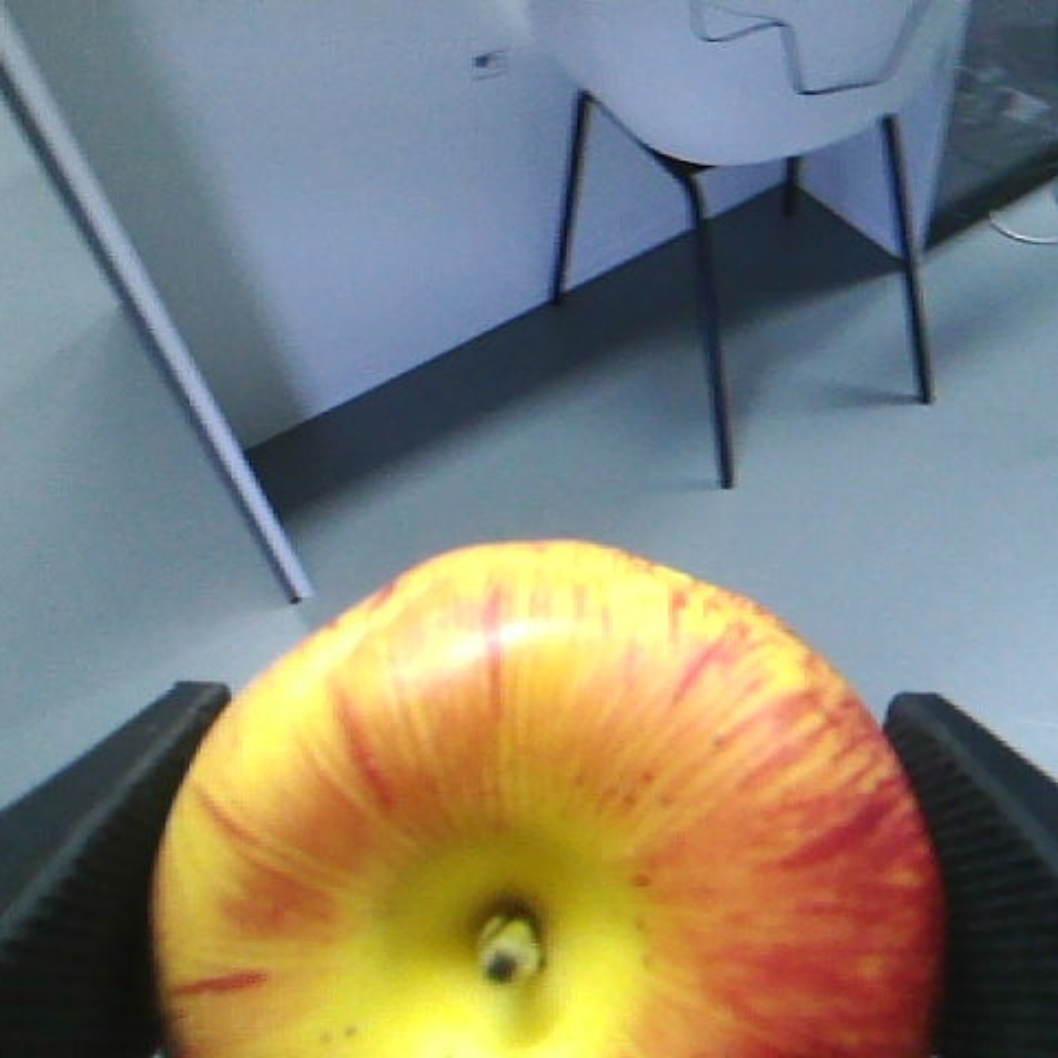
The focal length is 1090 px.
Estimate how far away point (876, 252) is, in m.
1.903
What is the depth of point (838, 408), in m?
1.692
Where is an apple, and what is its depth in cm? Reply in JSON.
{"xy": [547, 816], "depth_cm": 9.2}
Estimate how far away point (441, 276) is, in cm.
172.1
